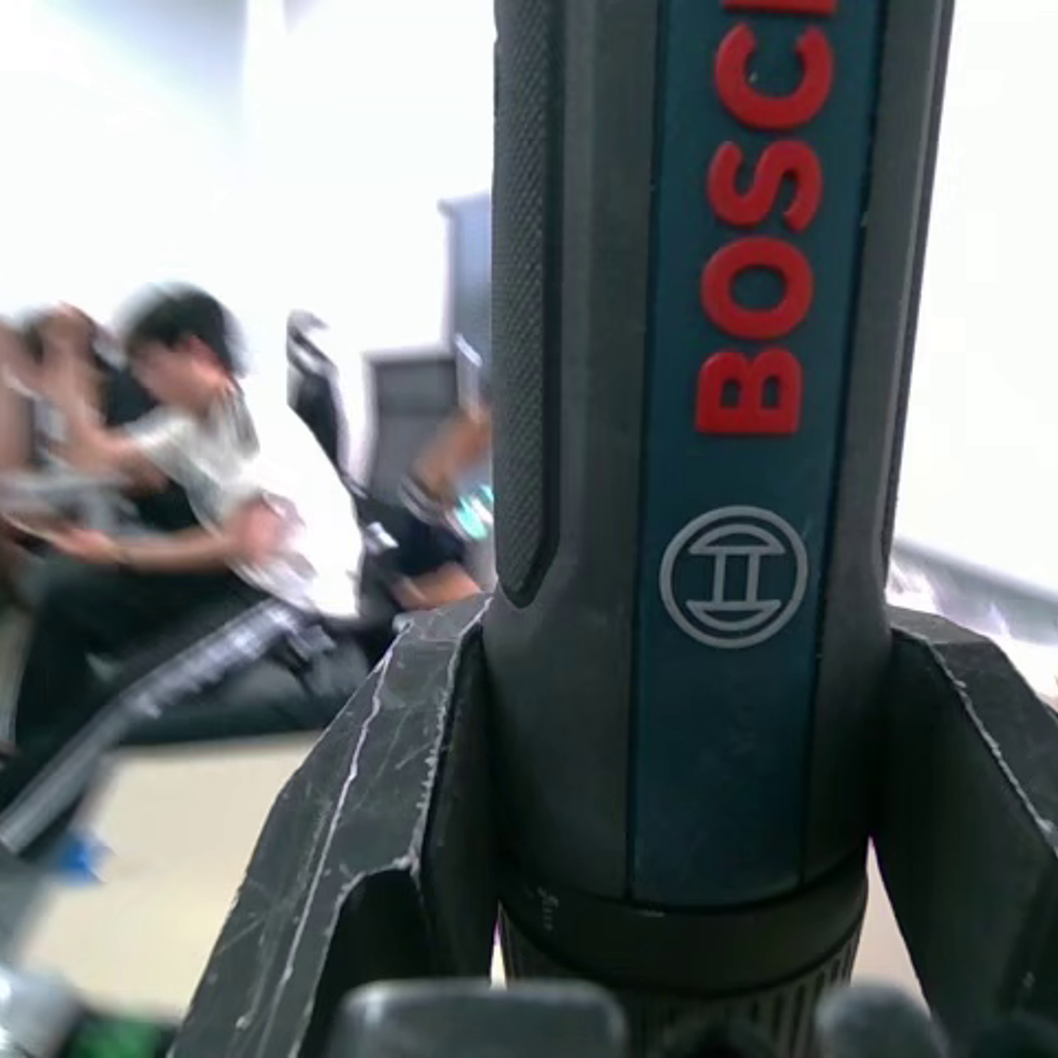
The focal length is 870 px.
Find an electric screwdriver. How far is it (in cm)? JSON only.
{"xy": [713, 166], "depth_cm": 5.8}
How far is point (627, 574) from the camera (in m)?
0.07
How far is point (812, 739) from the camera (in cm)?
7.3
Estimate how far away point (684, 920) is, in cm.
7.6
